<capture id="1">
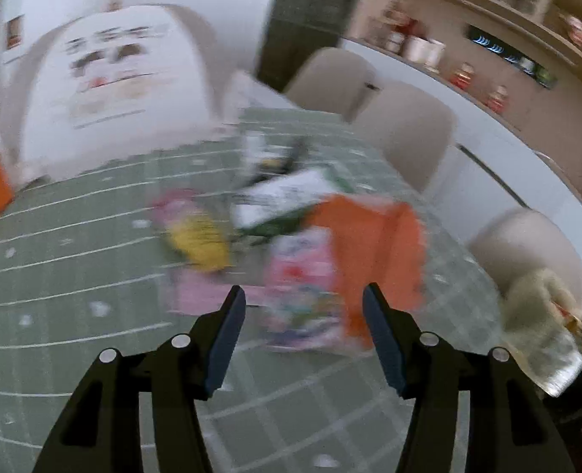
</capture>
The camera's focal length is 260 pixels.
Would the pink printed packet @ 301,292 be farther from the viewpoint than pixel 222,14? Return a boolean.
False

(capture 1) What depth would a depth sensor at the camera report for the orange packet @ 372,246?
~21.9 cm

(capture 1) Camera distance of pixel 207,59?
~41.8 cm

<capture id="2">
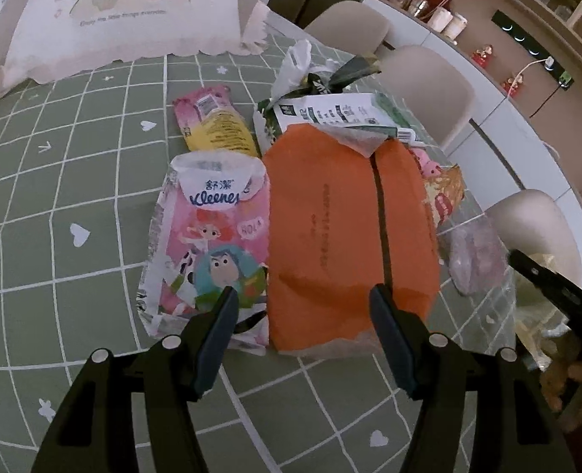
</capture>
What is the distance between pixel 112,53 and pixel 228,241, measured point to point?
~29.2 cm

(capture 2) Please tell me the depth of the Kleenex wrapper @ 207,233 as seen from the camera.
~13.6 cm

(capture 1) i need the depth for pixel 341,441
~16.0 cm

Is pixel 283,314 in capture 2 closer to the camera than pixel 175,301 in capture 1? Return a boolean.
True

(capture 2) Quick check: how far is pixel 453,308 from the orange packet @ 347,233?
~15.4 cm

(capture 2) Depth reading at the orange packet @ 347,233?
~14.7 cm

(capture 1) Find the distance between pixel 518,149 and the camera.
~62.2 cm

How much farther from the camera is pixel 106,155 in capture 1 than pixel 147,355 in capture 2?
23.4 cm

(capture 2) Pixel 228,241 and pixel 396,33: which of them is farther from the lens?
Pixel 396,33

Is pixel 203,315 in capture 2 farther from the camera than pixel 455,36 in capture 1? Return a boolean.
False

